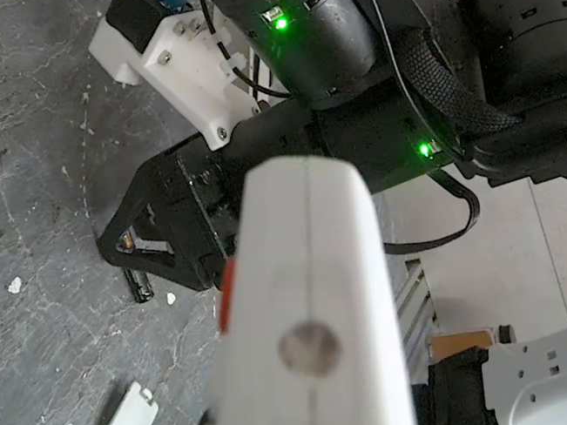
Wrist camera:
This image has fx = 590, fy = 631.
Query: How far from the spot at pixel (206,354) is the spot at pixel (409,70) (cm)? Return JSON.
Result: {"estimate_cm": 25.7}
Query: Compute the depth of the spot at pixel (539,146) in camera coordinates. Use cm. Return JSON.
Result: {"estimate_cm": 21.7}
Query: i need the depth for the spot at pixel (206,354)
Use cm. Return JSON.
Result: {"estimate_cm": 41.3}
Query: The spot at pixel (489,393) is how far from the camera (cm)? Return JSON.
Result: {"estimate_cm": 48.8}
